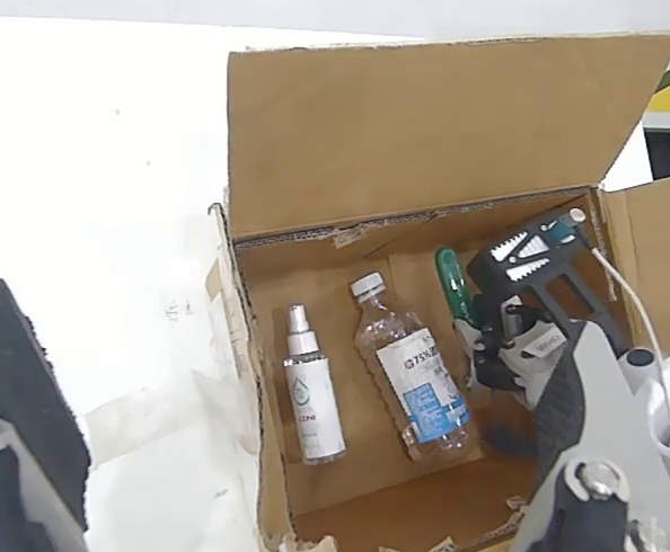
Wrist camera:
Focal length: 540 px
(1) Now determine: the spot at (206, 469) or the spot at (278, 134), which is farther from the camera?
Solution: spot at (206, 469)
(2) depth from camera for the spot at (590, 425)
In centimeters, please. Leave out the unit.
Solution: 9.5
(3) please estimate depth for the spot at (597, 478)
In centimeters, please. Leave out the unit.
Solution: 8.5
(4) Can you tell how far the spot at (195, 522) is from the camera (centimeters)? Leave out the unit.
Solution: 45.5
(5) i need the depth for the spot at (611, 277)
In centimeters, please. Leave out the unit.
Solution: 44.5
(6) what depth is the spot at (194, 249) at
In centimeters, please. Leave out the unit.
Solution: 49.4
